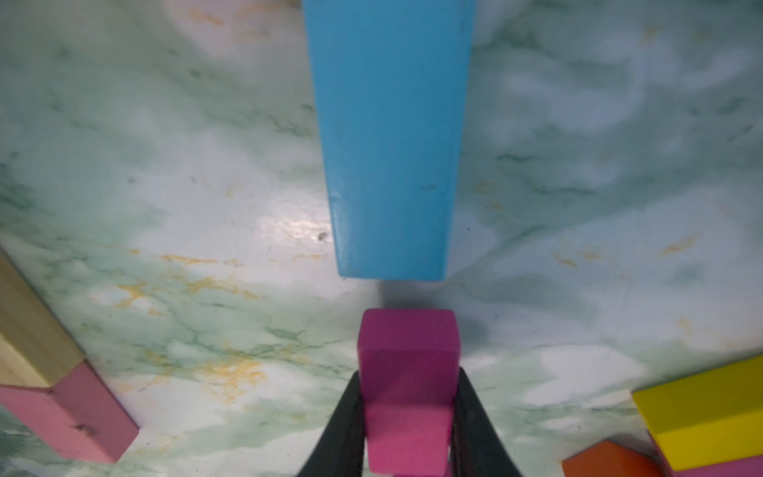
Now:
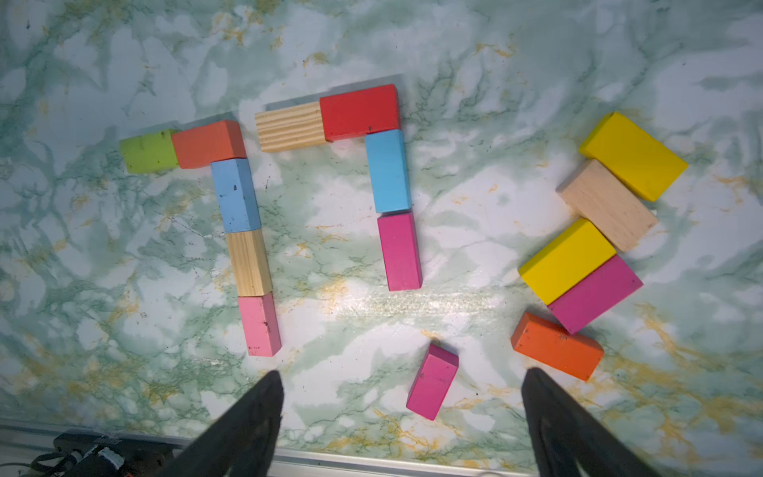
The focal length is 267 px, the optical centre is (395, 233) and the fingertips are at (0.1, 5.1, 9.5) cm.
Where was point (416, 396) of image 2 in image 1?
out of view
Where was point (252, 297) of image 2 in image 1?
[21, 389]
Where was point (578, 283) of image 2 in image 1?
out of view
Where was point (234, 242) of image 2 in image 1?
out of view
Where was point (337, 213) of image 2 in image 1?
[220, 233]
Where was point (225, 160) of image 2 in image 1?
out of view
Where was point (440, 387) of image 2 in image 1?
out of view
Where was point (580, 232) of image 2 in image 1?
out of view
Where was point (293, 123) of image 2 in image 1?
out of view
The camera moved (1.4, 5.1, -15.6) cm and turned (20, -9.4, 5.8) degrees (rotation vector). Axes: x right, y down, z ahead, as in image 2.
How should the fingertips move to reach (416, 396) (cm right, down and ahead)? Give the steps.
In image 1: out of view, so can't triangulate
Estimated depth ≈ 24.1 cm
Right of the camera ≈ 1.9 cm
Down from the camera ≈ 13.8 cm
From the fingertips = (right, down, depth) - fingertips = (1.9, 13.8, 24.1) - (0.1, 5.1, 9.5) = (1.8, 8.7, 14.6) cm
Is that point where the fingertips would close? no
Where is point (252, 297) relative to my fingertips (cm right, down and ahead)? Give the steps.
In image 1: (21, 389)
Lens distortion: small
Without the rotation = (21, 389) rotated by (-20, 9.4, -5.8) degrees = (60, 538)
Parallax in y = 538 - 297 = 241 px
Pixels from centre = 538 - 233 = 305 px
Depth = (focal length * move down - pixels from centre * move ahead) / parallax = (267 * 5.1 - 305 * (-15.6)) / 241 = (1361.7 - (-4758)) / 241 = 6119.7 / 241 = 25.4 cm
Right of the camera ≈ -13.8 cm
Down from the camera ≈ 5.7 cm
From the fingertips = (right, down, depth) - fingertips = (-13.8, 5.7, 25.4) - (0.1, 5.1, 9.5) = (-13.9, 0.6, 15.9) cm
Is that point where the fingertips would close? no
